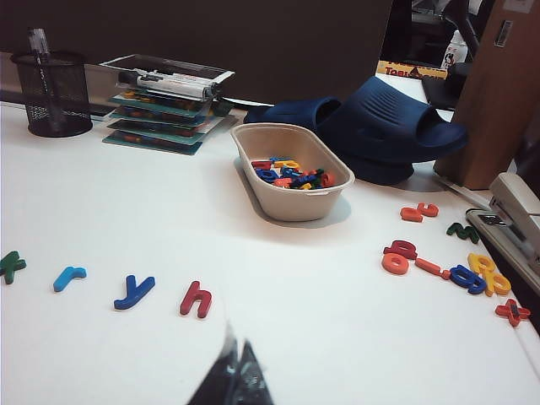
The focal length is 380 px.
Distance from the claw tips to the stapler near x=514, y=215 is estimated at 396 mm.
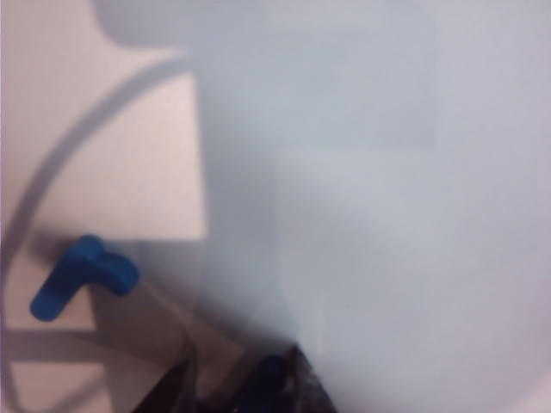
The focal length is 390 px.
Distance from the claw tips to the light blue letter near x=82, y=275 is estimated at 42 mm.
